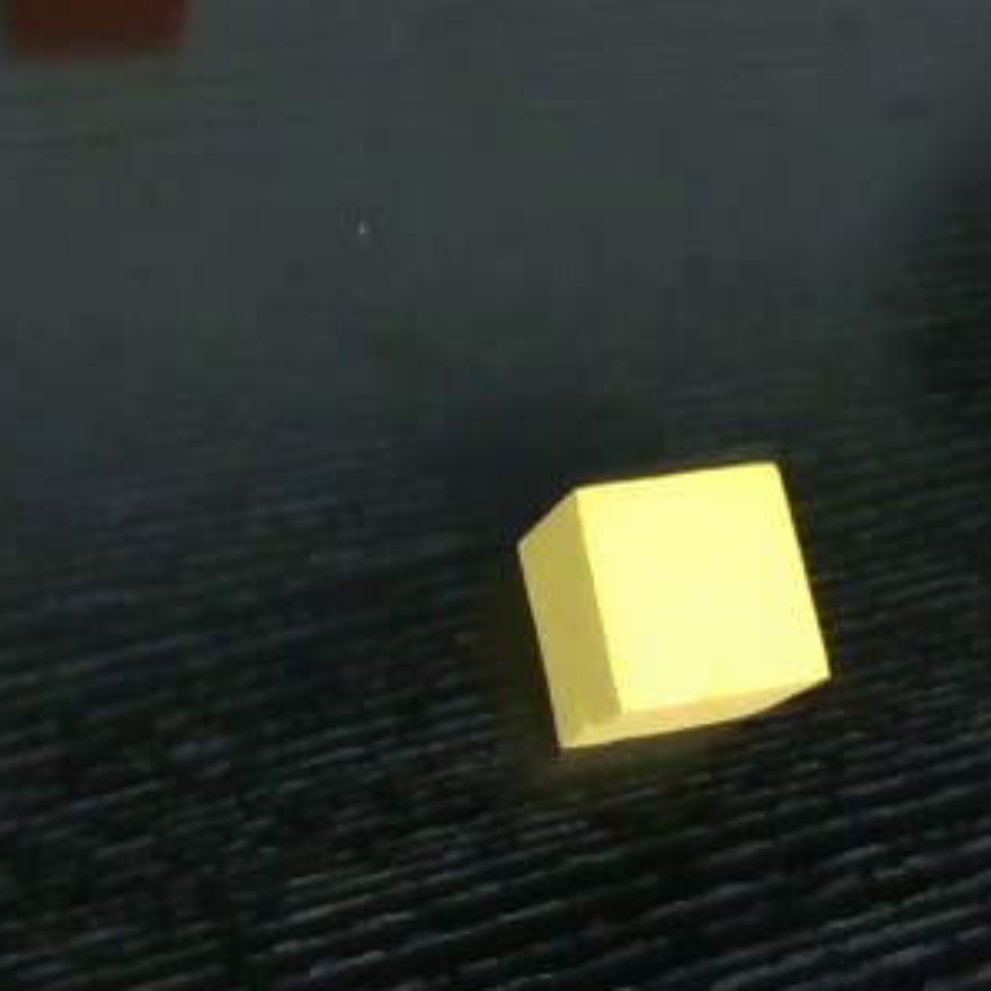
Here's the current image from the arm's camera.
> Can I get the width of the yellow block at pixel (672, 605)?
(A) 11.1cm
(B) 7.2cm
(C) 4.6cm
C
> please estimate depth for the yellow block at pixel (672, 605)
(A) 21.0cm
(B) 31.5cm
B
